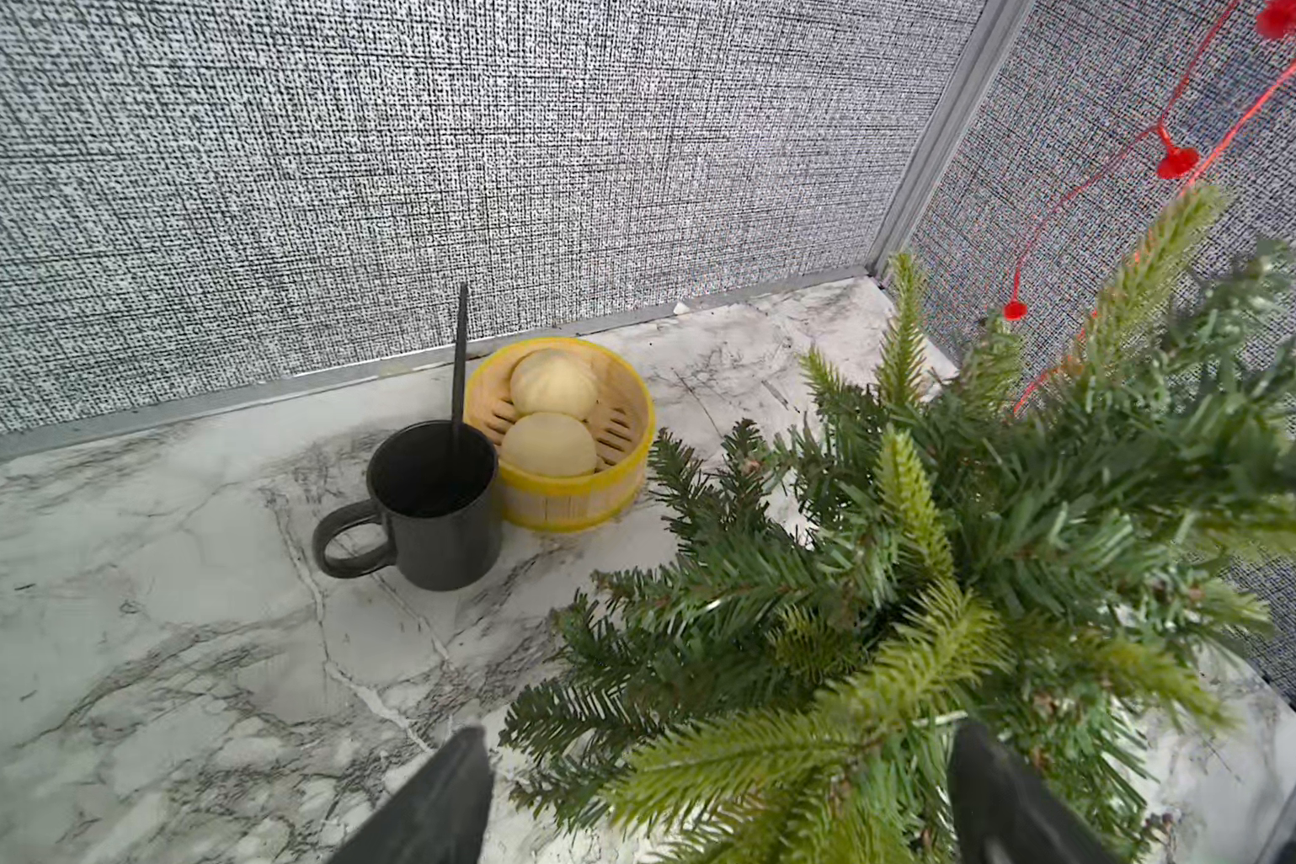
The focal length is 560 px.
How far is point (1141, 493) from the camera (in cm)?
15.5
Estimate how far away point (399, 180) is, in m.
0.47
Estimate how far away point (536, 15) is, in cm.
44.2
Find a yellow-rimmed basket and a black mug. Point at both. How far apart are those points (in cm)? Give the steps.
Yellow-rimmed basket: pixel (547, 504), depth ≈ 44.8 cm
Black mug: pixel (429, 479), depth ≈ 41.5 cm
Difference in the image plane ≈ 8.0 cm
Depth difference = 44.8 − 41.5 = 3.3 cm
Distance = √(difference in the image plane² + depth difference²) = √(8.0² + 3.3²) = 8.7 cm
